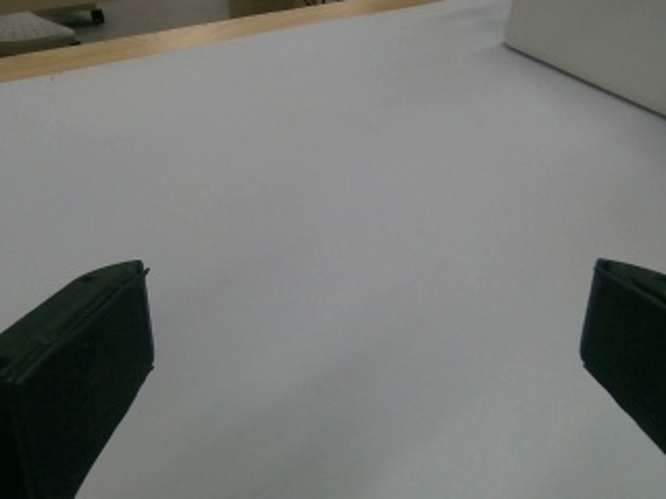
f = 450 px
Can you tell me whether the spot at (138,23) or the spot at (50,59) is closer to the camera?
the spot at (50,59)

How far back from the lens is the spot at (365,90)?
about 14.3 inches

Depth reading at the spot at (23,250)?
about 8.4 inches

